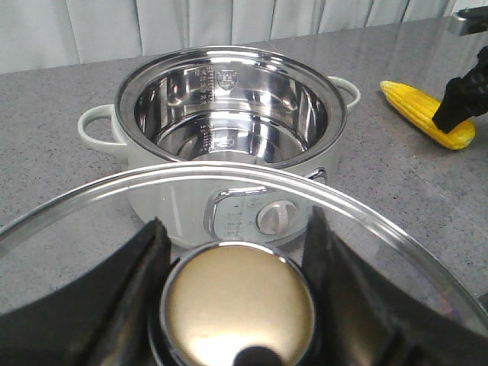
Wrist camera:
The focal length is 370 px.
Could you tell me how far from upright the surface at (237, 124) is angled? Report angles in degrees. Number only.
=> 34
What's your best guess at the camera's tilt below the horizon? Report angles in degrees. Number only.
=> 44
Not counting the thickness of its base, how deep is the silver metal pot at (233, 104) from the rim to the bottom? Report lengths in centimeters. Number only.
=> 11.9
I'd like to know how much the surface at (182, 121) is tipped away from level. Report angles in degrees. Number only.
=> 69
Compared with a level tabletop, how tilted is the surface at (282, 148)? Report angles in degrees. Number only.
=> 53
